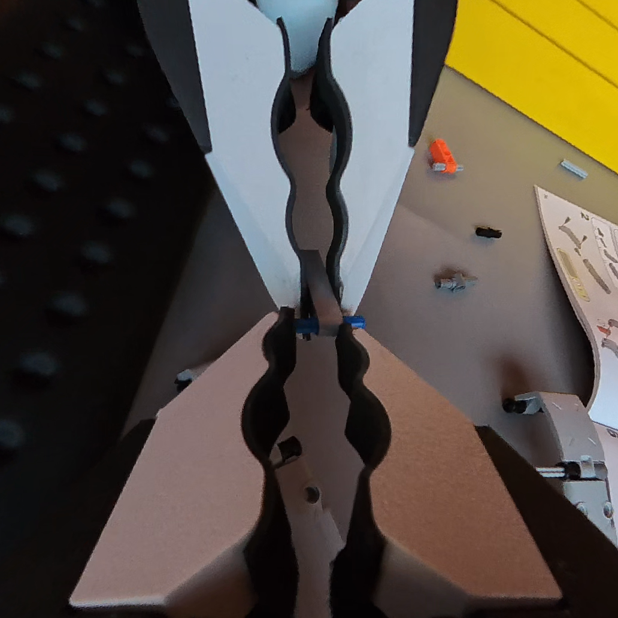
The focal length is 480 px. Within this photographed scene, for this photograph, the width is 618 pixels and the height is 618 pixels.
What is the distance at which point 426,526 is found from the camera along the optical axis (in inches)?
2.72

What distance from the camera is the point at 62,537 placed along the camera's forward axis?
0.07m

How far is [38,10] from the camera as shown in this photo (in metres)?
0.22

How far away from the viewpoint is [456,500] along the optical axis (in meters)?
0.07

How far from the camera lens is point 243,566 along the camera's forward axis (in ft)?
0.21

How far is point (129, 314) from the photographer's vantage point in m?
0.16

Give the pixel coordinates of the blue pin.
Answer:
[356,323]

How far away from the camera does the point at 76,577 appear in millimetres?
64

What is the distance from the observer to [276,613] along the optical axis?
13.7 centimetres

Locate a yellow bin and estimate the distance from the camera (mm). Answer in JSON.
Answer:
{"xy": [593, 11], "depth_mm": 331}

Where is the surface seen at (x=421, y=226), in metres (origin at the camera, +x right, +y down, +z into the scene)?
(0.064, -0.042, 0.275)

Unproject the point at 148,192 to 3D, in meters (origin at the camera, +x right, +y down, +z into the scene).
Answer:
(-0.059, -0.040, 0.188)

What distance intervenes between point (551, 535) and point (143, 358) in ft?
0.44

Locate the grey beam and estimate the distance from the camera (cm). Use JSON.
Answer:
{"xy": [321, 284], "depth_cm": 16.3}

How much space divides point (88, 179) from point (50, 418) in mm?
89
